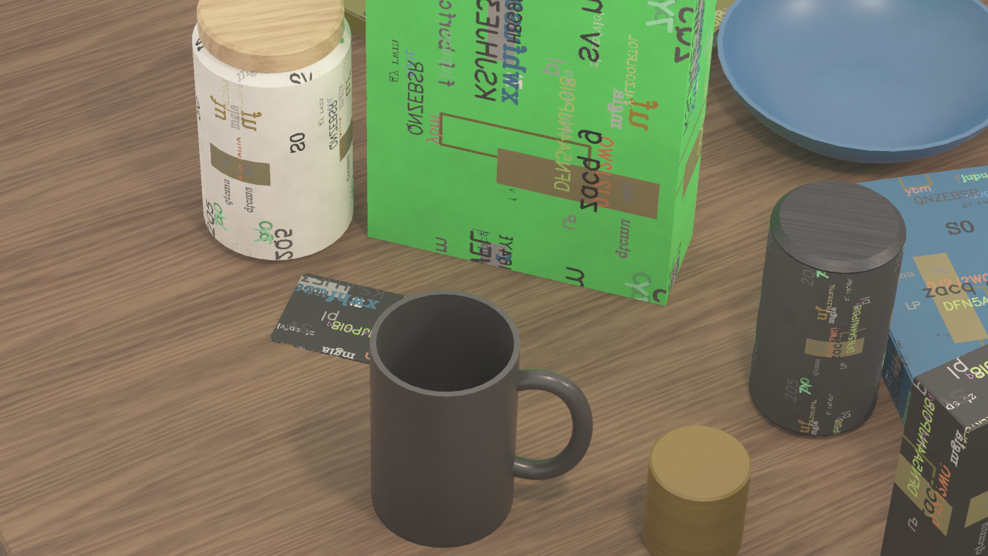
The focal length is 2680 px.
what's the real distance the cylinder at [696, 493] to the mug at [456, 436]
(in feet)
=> 0.4 feet
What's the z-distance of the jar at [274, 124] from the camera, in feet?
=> 4.5 feet
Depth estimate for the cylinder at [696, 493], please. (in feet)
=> 4.1 feet
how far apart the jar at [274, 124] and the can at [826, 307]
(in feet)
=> 1.0 feet
